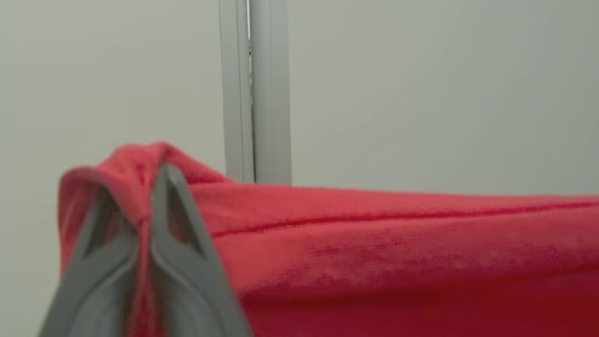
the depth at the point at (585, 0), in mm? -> Around 679mm.
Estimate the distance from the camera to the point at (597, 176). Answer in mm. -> Around 709mm.
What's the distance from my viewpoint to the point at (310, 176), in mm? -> Around 582mm.
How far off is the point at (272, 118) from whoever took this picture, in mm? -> Around 575mm.
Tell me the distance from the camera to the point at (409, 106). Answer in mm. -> Around 619mm.
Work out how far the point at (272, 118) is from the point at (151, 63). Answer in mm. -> Around 147mm.
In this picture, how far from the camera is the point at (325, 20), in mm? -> Around 576mm.
